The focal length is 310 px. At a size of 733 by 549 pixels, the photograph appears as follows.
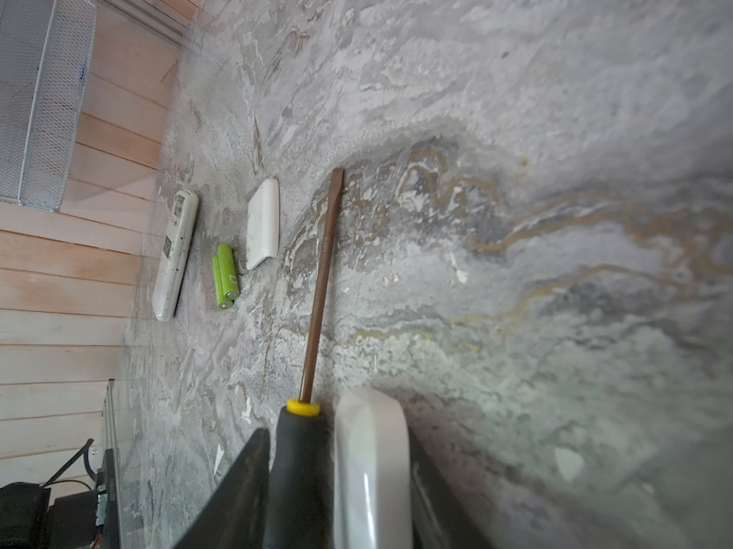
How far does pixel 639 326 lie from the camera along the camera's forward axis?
68 mm

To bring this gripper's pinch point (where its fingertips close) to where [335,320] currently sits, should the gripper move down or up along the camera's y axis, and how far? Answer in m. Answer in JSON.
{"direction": "up", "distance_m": 0.030}

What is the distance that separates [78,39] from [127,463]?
0.615 meters

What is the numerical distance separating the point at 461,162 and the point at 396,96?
0.045 m

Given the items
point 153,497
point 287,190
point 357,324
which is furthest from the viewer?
point 153,497

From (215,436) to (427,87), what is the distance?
22.4cm

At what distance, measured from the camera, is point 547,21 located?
0.291 feet

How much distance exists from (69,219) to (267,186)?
0.652 metres

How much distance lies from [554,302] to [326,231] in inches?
3.45

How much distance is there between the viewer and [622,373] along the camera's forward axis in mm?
69

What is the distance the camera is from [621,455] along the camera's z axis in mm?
67

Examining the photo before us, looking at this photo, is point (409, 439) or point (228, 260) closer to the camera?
point (409, 439)

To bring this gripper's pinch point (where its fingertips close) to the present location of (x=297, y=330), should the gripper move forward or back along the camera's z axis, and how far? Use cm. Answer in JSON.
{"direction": "forward", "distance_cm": 5.6}

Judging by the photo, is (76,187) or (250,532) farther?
(76,187)

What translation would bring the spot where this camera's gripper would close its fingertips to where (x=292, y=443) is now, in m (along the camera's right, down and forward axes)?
(-0.016, 0.011, 0.020)

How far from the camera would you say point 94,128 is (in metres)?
0.552

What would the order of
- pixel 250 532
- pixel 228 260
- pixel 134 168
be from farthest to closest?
pixel 134 168 → pixel 228 260 → pixel 250 532

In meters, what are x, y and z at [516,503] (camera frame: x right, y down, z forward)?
(0.035, 0.050, 0.078)

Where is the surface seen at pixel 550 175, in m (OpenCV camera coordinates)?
(0.045, -0.023, 0.083)

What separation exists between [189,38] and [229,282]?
544mm

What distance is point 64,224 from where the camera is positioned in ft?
1.790

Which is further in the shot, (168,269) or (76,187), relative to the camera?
(76,187)

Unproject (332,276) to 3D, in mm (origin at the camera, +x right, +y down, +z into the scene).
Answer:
(-16, 1, 137)

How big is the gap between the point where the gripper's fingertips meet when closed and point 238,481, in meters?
0.031

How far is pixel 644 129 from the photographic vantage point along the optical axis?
2.84 inches

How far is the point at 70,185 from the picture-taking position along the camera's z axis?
0.542m

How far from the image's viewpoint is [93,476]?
460mm
